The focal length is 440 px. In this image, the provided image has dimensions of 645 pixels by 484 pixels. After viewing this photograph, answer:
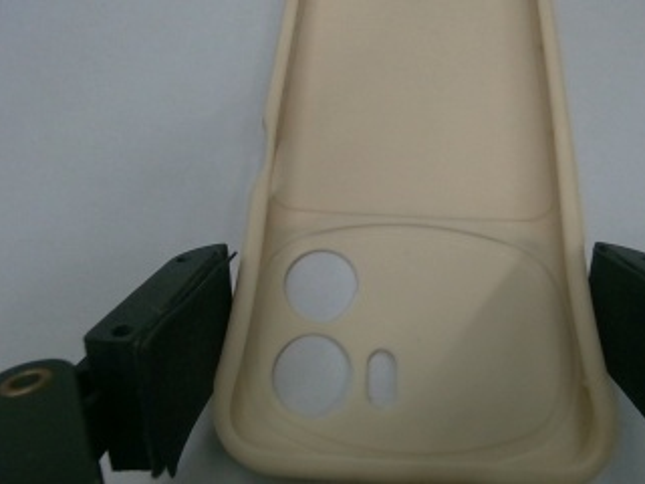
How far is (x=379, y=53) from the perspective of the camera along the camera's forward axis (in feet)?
0.419

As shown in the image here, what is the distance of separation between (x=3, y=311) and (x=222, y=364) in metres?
0.064

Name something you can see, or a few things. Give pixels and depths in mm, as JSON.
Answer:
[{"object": "beige phone case", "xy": [418, 202], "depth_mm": 103}]

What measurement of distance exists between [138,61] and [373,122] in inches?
3.23

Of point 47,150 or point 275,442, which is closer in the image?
point 275,442

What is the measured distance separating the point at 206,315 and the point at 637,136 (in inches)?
4.92

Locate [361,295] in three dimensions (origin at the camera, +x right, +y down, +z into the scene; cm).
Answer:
(0.9, 1.2, 9.5)

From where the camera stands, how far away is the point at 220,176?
0.124 m

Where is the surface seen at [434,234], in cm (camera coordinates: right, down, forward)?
(2.6, -0.2, 9.9)

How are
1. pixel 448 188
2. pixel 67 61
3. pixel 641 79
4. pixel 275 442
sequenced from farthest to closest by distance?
pixel 67 61 → pixel 641 79 → pixel 448 188 → pixel 275 442

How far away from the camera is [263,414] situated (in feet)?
0.287

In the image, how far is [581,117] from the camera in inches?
4.72

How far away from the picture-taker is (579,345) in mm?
85

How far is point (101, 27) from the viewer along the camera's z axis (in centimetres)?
15.3

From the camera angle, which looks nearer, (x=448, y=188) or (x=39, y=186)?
(x=448, y=188)

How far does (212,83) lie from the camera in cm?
13.8

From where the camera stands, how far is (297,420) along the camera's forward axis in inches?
3.41

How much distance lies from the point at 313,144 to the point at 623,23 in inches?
4.48
